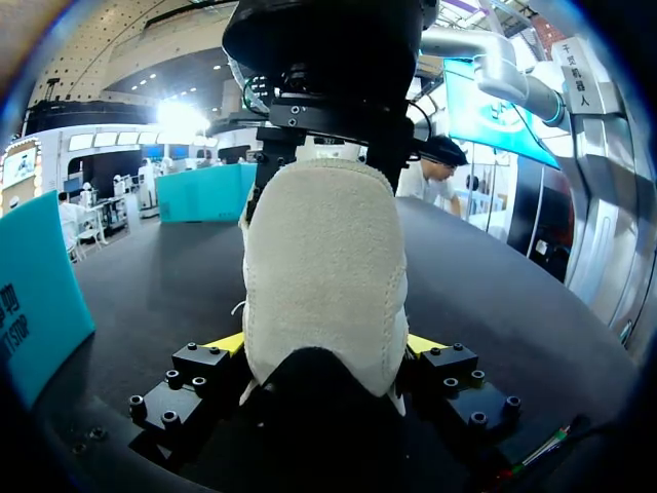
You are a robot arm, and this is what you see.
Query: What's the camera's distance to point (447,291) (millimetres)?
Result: 220
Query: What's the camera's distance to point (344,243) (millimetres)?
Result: 69
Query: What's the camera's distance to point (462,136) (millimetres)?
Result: 1100
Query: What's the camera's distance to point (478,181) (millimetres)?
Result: 2914
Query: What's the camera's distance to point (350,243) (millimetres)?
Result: 69
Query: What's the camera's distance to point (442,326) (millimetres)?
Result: 165
